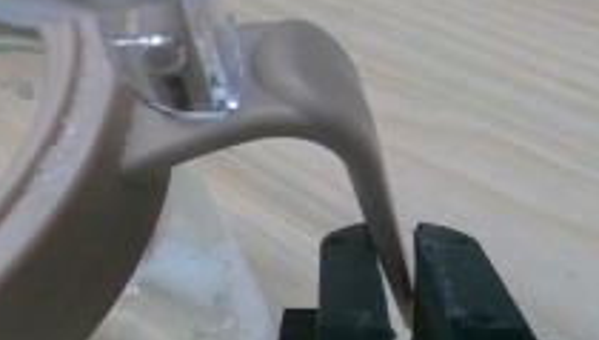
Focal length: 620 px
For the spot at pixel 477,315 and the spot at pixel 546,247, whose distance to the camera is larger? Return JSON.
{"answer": "spot at pixel 546,247"}
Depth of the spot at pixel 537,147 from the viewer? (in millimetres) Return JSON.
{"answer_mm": 167}
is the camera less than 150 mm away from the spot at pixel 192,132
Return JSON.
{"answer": true}
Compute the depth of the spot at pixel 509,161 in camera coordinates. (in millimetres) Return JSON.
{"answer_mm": 166}
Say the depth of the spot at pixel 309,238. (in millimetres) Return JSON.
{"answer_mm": 163}
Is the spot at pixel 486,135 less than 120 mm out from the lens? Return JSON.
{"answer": false}
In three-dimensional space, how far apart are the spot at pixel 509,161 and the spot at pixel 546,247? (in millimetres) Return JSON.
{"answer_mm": 28}
